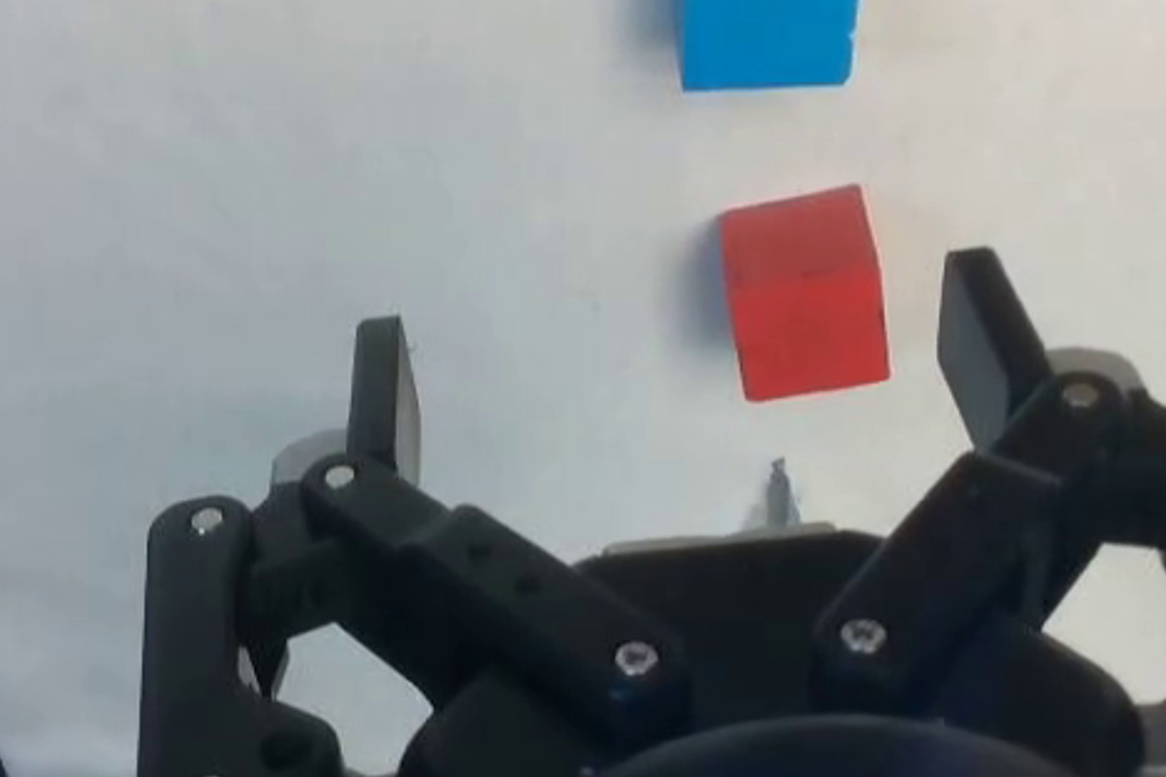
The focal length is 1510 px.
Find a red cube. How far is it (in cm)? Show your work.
Pixel: (803, 287)
Edge pixels: (782, 201), (819, 391)
Size in pixels = sqrt((819 - 782)^2 + (391 - 201)^2) = 194 px
True size: about 6.7 cm
Depth = focal length * true size / size in pixels = 1510 * 6.7 / 194 = 52.1 cm
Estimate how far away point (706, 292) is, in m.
0.553
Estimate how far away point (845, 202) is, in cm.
51.5
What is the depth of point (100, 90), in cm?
51.1
